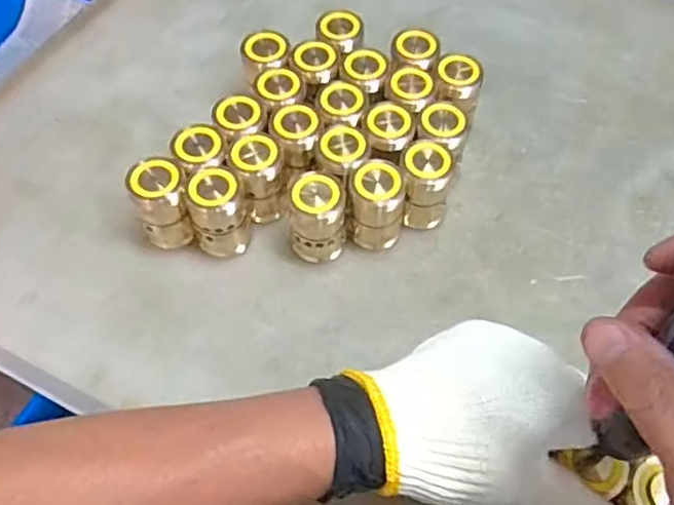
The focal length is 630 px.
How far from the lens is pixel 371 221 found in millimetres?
444

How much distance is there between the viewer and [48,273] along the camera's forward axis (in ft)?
1.536

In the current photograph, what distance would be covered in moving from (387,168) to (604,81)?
0.267 meters

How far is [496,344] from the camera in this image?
0.317 m

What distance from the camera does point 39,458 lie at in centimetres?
26.2

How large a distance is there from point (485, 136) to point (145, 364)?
32.1 centimetres

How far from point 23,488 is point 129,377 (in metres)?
0.176

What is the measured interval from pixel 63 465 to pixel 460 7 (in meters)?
0.529

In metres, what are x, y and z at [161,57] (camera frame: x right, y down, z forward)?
(-0.157, -0.175, 0.578)

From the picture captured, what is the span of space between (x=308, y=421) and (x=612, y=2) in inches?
20.45

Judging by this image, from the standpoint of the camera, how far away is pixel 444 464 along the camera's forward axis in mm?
287

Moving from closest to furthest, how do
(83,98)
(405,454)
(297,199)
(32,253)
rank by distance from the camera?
(405,454)
(297,199)
(32,253)
(83,98)

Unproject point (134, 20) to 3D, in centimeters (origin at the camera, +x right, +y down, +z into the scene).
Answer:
(-18.7, -21.5, 59.6)

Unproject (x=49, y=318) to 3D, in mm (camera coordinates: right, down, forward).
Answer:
(-199, 46, 452)

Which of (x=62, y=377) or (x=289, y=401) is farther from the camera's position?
(x=62, y=377)

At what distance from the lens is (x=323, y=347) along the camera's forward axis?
1.425 ft

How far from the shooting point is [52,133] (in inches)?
20.82

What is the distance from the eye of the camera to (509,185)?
50.3cm

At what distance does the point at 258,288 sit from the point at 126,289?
0.092 m

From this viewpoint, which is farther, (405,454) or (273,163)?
(273,163)

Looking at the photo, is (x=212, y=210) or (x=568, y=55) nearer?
(x=212, y=210)

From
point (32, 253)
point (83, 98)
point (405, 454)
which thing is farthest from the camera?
point (83, 98)

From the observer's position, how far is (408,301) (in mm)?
447
